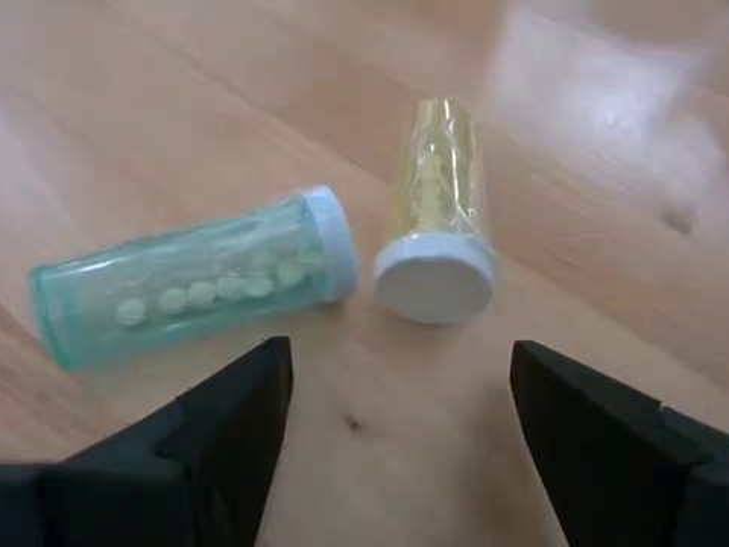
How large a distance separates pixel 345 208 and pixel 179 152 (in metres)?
0.051

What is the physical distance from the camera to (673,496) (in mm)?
62

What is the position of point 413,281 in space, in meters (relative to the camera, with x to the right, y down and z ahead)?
(0.010, 0.002, 0.105)

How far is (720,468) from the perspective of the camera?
0.058 meters

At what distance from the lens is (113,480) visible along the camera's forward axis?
0.038 metres

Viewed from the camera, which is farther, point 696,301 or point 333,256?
point 696,301

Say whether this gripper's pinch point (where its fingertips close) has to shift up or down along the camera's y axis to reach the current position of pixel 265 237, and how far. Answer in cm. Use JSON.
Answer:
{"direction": "up", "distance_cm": 2.6}

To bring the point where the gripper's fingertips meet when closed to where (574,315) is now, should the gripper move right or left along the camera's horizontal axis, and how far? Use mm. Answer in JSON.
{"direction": "right", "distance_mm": 45}

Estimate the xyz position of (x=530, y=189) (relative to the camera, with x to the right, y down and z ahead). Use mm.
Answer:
(51, -26, 152)

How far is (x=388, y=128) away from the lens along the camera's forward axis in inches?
6.28

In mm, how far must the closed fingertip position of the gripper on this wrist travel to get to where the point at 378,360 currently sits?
8

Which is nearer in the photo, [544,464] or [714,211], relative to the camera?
[544,464]

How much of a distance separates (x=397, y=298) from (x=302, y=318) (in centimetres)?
2.3

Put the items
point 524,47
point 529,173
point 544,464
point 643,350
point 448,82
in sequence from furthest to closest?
point 524,47, point 448,82, point 529,173, point 643,350, point 544,464

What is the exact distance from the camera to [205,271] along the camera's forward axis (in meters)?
0.096

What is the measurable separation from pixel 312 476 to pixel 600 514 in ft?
0.169

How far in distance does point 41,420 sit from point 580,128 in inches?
7.05

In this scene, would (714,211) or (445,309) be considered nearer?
(445,309)

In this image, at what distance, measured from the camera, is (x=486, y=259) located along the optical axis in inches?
4.08

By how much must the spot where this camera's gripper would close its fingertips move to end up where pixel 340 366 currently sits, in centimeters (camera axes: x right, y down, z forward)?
(-1.5, 0.2, 0.1)

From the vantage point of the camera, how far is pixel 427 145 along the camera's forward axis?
0.435 ft

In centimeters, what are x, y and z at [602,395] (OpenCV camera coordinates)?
(3.8, 1.9, 7.8)

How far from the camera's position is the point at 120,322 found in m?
0.092

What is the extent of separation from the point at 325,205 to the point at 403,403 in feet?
0.150

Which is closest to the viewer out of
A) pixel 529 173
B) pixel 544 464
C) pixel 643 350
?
pixel 544 464

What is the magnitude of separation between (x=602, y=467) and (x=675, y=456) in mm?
16

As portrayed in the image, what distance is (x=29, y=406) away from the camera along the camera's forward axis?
97 millimetres
